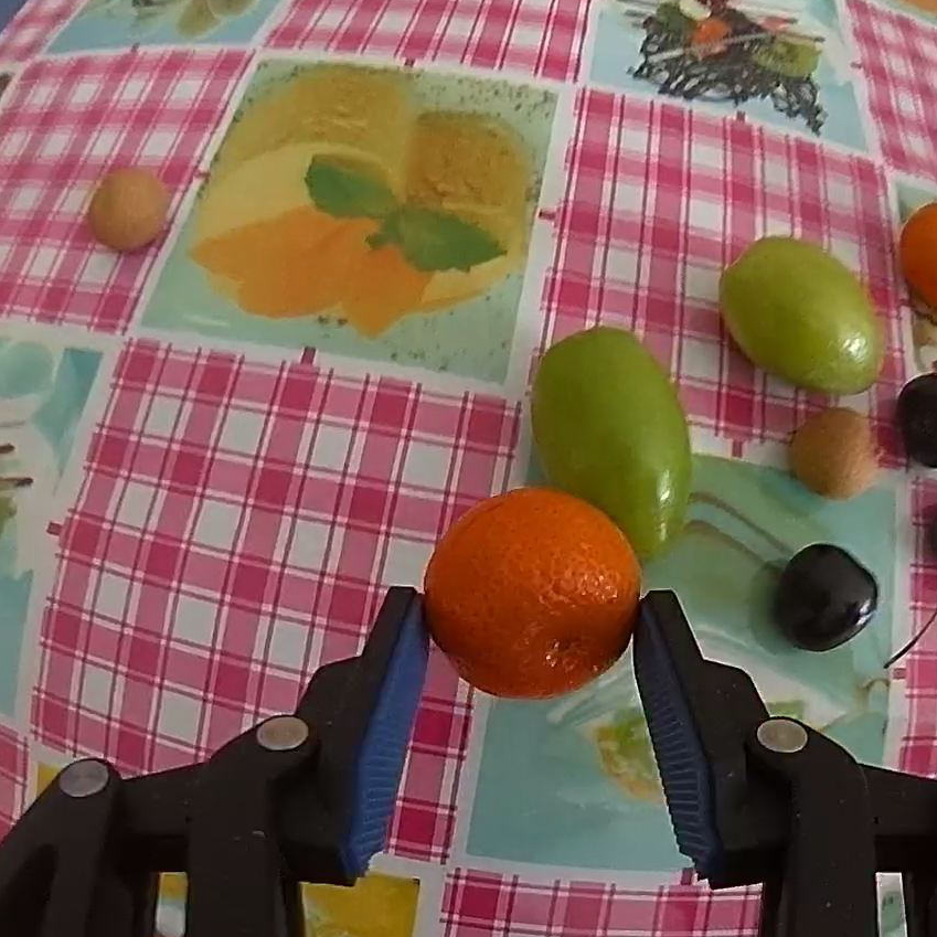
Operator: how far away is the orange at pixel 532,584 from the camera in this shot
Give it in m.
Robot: I'd say 0.109 metres.
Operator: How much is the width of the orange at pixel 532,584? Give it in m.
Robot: I'd put it at 0.037 metres.
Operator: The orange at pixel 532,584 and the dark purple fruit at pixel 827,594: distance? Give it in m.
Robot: About 0.087 metres.
